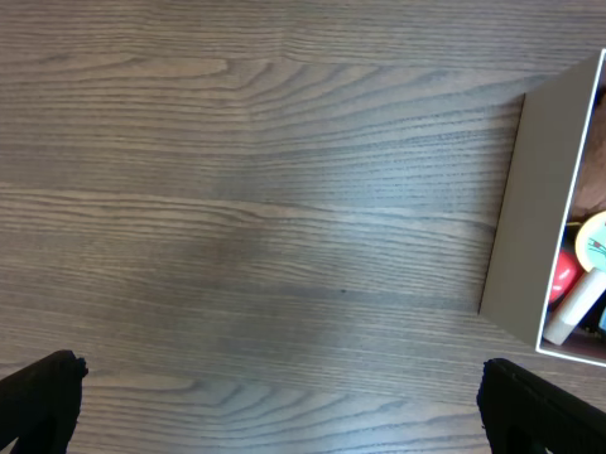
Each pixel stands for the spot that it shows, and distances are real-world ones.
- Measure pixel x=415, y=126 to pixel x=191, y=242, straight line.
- approx. 21.7 centimetres
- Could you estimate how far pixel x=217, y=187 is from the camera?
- approx. 35.5 centimetres
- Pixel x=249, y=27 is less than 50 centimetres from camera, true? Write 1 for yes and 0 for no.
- 1
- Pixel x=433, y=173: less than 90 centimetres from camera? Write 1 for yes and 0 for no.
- 1
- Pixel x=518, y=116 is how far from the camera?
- approx. 34.7 centimetres
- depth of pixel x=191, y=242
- approx. 35.7 centimetres
